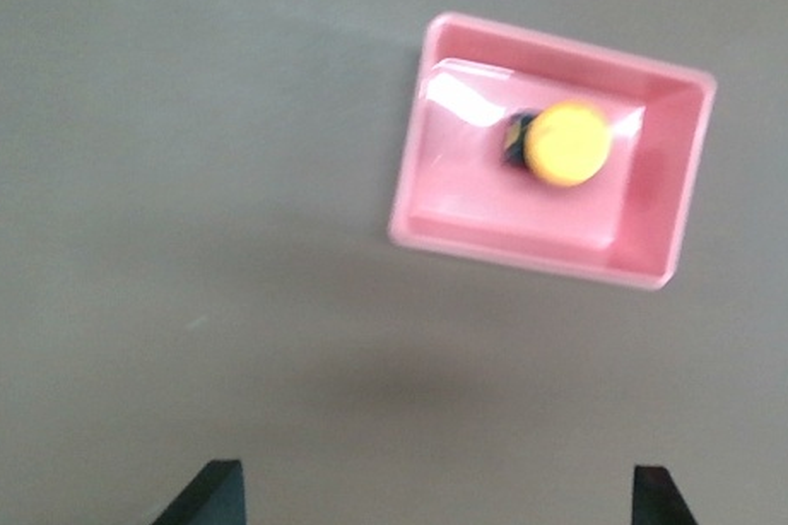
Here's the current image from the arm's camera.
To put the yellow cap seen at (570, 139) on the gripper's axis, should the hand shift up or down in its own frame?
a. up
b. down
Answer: a
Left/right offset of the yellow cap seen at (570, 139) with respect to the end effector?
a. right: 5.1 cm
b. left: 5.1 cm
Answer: a
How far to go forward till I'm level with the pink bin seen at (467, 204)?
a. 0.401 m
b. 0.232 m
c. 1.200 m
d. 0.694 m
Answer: b
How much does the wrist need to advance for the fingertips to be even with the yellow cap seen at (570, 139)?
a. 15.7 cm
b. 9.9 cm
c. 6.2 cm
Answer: a
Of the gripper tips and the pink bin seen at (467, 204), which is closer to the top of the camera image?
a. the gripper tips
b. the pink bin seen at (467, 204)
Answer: b
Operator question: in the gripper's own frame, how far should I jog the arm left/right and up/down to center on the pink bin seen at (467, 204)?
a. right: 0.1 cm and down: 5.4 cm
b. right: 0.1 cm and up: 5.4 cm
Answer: b
